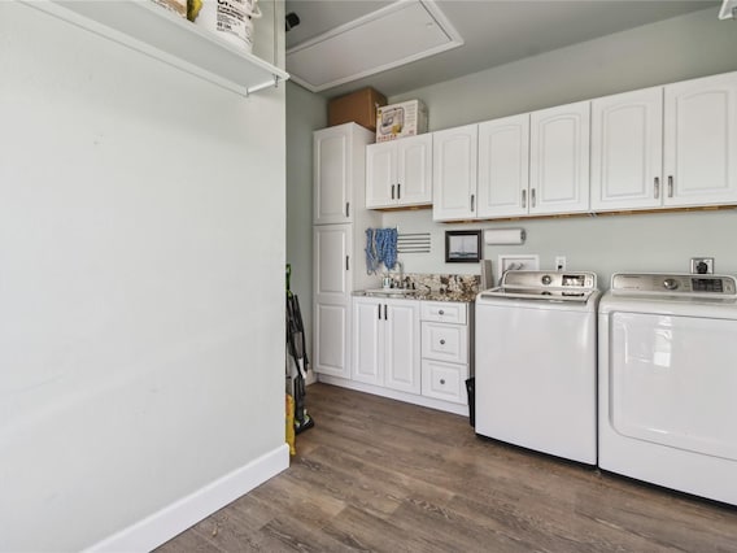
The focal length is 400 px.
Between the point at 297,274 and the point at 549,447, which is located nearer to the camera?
the point at 549,447

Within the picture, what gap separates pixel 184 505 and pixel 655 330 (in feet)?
7.78

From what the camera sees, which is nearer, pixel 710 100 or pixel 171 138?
pixel 171 138

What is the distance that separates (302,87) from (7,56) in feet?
8.75

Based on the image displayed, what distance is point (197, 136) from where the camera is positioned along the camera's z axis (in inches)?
69.0

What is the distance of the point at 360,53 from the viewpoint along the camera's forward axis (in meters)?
2.97

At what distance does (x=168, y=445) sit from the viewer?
166 cm

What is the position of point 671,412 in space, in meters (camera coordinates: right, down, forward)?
(1.50, 0.67, 2.01)

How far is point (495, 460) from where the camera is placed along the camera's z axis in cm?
236

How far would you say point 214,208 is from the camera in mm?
1828

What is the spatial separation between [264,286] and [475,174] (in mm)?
1899

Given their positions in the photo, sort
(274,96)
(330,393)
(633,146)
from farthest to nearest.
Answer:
(330,393), (633,146), (274,96)

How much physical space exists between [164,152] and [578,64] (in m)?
2.98

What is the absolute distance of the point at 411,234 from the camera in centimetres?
376

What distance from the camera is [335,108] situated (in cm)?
385

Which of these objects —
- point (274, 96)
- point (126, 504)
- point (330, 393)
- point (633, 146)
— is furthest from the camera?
point (330, 393)

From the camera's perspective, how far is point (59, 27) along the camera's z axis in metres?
1.31

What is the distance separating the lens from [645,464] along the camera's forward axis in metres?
2.07

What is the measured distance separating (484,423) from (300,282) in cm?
195

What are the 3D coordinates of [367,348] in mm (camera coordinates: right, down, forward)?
(-8, 613, 3418)

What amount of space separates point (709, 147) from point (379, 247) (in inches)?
94.8

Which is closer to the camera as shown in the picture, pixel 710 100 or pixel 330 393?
pixel 710 100

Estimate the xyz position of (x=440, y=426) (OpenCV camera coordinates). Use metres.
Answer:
(0.50, 1.05, 2.82)
